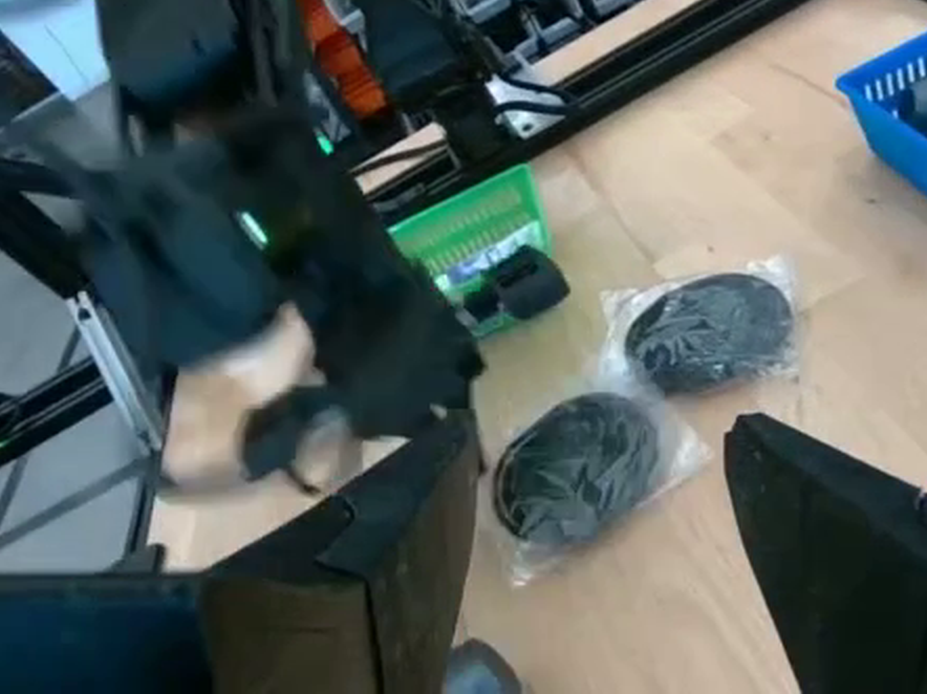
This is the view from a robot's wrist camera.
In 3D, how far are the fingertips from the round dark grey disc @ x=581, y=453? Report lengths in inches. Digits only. 10.5
